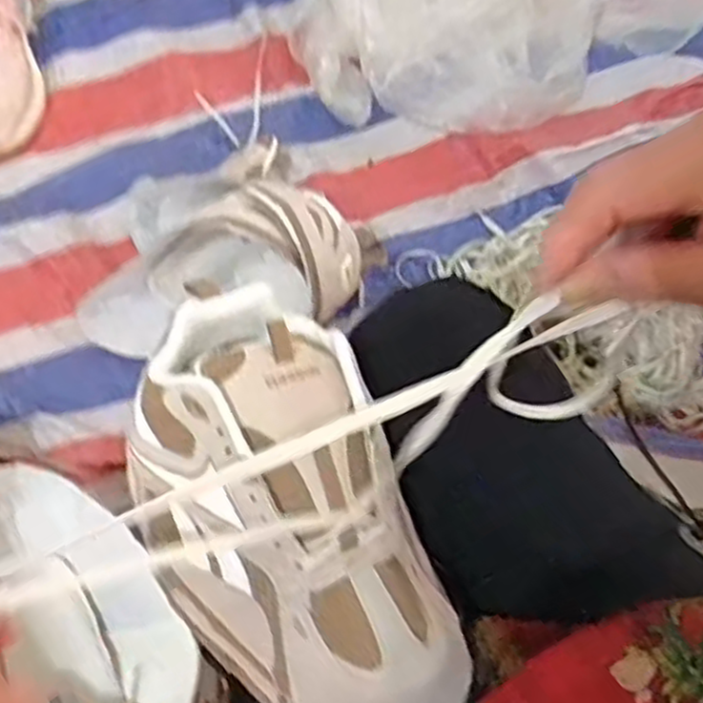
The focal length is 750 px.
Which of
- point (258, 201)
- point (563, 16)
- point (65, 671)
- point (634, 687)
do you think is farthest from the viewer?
point (563, 16)

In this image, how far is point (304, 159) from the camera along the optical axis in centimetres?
93.8

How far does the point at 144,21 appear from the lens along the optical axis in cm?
99.8

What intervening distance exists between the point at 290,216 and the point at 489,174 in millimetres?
302

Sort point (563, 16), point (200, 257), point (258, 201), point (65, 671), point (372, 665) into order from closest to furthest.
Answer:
1. point (372, 665)
2. point (65, 671)
3. point (258, 201)
4. point (200, 257)
5. point (563, 16)

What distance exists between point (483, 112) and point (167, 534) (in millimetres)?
663

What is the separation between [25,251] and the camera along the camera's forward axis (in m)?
0.88

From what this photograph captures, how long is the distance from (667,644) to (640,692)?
0.077 feet

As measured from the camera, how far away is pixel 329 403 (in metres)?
0.43

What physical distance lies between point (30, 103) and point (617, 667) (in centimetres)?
90.8

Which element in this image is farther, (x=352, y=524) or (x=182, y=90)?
(x=182, y=90)

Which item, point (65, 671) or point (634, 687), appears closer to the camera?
point (634, 687)

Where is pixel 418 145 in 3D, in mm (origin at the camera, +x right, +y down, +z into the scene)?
(82, -252, 937)

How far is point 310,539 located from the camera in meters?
0.41

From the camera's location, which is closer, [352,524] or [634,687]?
[634,687]

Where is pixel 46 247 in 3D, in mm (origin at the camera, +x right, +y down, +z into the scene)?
(-356, -121, 882)

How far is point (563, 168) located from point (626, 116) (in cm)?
10.9

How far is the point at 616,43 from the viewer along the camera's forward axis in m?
1.01

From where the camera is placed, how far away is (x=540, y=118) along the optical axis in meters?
0.89

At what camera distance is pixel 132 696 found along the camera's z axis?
0.65 metres

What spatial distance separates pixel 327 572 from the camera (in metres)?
0.40

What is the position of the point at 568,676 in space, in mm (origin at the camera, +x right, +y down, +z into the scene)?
(95, 142, 321)

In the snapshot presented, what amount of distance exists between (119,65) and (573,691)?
936 mm
